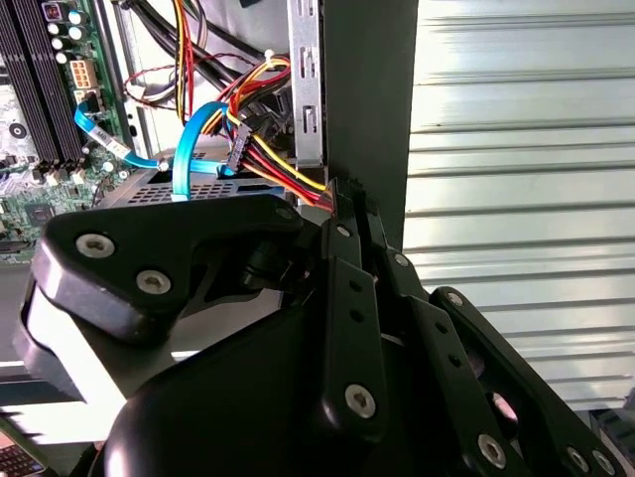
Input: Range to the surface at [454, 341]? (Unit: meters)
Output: 0.090 meters from the camera.
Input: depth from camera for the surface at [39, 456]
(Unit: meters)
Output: Roughly 0.497 meters from the viewpoint.
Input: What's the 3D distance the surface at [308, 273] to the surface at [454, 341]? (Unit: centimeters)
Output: About 4.3 centimeters.
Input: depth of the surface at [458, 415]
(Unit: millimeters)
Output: About 70 millimeters.
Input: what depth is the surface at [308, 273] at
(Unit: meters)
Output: Looks like 0.113 meters.
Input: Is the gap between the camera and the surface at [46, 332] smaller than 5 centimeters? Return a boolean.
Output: false
